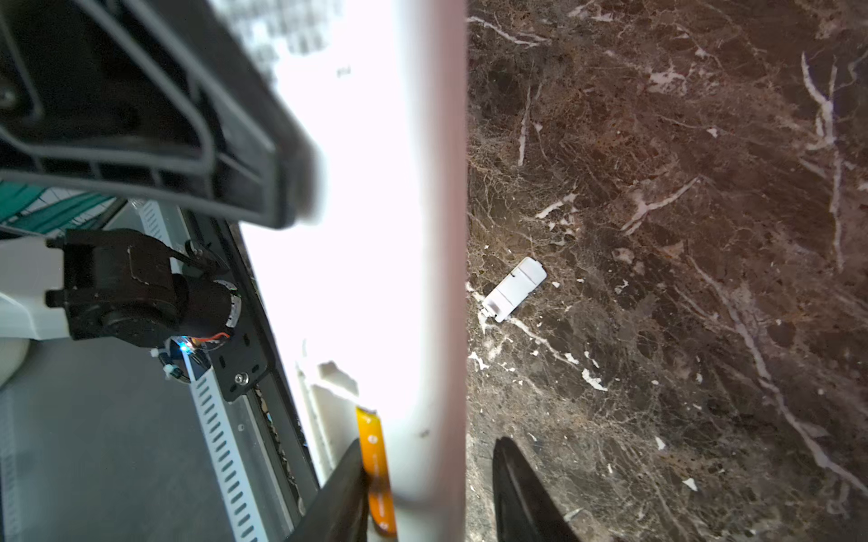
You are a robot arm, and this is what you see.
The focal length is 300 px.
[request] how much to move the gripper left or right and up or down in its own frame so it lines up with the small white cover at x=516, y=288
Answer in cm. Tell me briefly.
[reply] You'd move 8.2 cm to the right and 4.4 cm down.
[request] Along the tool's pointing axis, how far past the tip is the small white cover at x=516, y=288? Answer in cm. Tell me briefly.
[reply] 18.3 cm forward.
